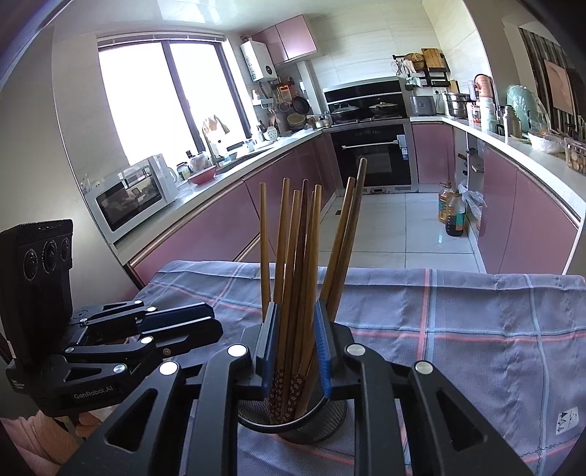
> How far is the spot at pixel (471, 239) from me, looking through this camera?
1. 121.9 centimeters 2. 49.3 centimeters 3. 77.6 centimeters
1. 121.9 centimeters
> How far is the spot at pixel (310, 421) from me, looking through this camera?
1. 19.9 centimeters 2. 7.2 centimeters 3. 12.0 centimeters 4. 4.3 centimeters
3. 12.0 centimeters
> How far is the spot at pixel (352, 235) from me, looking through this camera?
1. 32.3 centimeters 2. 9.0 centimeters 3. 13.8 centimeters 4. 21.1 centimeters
3. 13.8 centimeters
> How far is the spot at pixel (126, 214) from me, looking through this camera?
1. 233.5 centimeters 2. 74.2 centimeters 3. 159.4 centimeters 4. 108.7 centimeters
2. 74.2 centimeters
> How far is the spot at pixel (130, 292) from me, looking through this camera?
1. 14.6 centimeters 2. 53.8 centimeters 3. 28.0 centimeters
2. 53.8 centimeters
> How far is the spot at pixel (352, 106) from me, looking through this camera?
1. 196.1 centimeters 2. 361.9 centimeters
1. 196.1 centimeters
